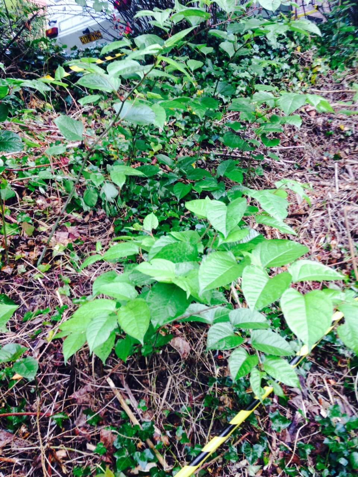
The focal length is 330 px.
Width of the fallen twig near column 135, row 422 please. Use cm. 1.5
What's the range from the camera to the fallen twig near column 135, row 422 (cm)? 90.8
